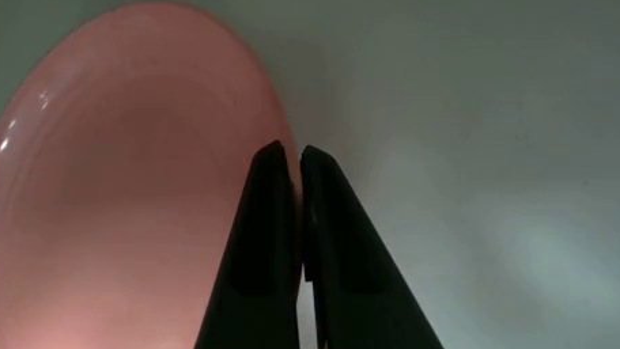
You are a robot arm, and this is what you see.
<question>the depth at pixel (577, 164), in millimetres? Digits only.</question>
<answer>150</answer>
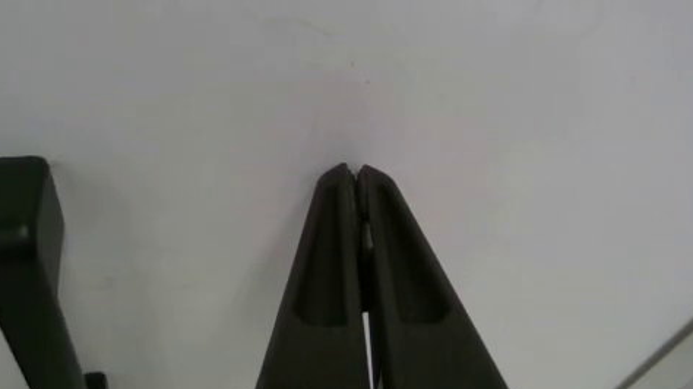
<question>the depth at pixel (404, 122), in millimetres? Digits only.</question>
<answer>128</answer>
